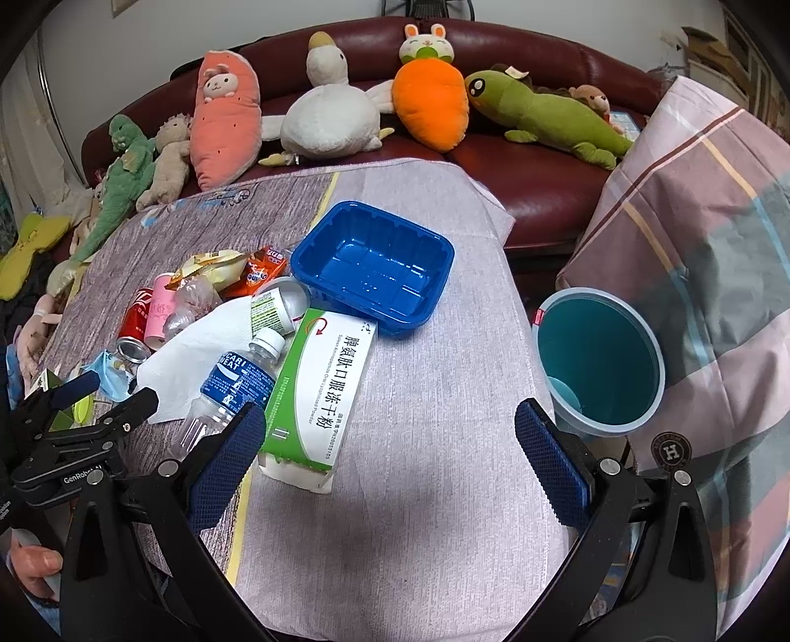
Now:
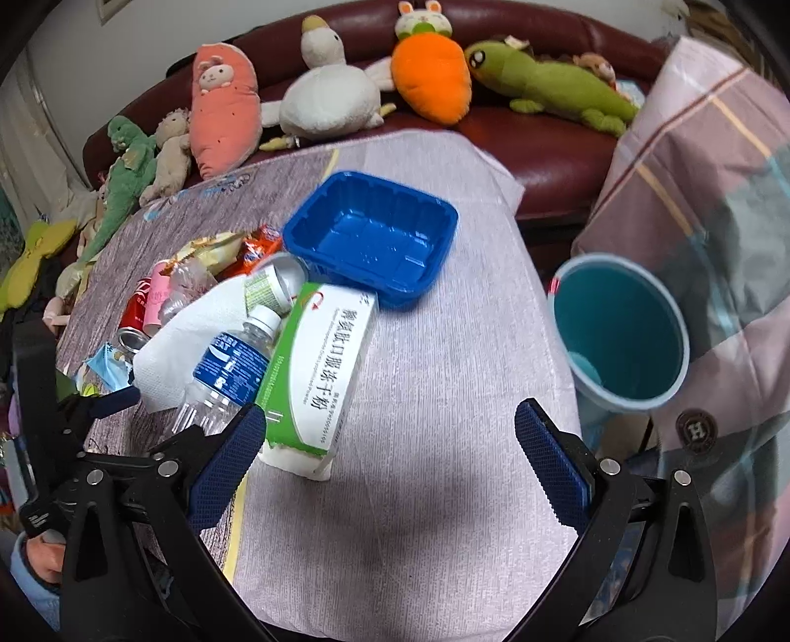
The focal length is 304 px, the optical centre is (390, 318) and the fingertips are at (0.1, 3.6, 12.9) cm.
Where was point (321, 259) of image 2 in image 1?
[324, 287]
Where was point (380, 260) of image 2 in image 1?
[379, 289]
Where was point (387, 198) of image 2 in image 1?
[388, 230]
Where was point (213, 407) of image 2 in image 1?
[220, 421]
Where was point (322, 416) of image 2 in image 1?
[327, 434]
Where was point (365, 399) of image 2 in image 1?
[364, 420]
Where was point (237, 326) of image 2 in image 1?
[243, 346]
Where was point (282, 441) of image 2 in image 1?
[288, 457]
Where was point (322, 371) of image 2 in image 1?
[327, 393]
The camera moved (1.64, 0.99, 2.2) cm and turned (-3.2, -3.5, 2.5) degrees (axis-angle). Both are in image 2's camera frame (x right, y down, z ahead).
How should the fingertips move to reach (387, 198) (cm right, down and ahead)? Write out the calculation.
Match in image 1: (388, 230)
Lens distortion: small
Without the rotation = (388, 230) rotated by (3.2, 3.5, -2.5) degrees = (402, 211)
Disparity in x = 402 − 387 = 15 px
Pixels from centre = 402 − 390 = 12 px
Depth = (focal length × move right − pixels from centre × move ahead) ÷ disparity = (304 × 1.64 − 12 × 2.2) ÷ 15 = (498.56 − 26.4) ÷ 15 = 472.16 ÷ 15 = 31.5 cm
Right of the camera ≈ -0.3 cm
Down from the camera ≈ -13.2 cm
Offset = (right, down, depth) − fingertips = (-0.3, -13.2, 31.5) − (0.1, 3.6, 12.9) = (-0.4, -16.8, 18.6) cm
Between the fingers? no
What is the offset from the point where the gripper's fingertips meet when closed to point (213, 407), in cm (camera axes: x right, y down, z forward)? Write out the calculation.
Match in image 1: (220, 421)
Lens distortion: large, but it mostly cancels out here
Without the rotation = (220, 421) rotated by (3.2, 3.5, -2.5) degrees = (250, 406)
Disparity in x = 250 − 213 = 37 px
Pixels from centre = 250 − 390 = -140 px
Depth = (focal length × move right − pixels from centre × move ahead) ÷ disparity = (304 × 1.64 − (-140) × 2.2) ÷ 37 = (498.56 − (-308)) ÷ 37 = 806.56 ÷ 37 = 21.8 cm
Right of the camera ≈ -14.9 cm
Down from the camera ≈ 7.5 cm
Offset = (right, down, depth) − fingertips = (-14.9, 7.5, 21.8) − (0.1, 3.6, 12.9) = (-15.0, 3.9, 8.9) cm
Between the fingers? no
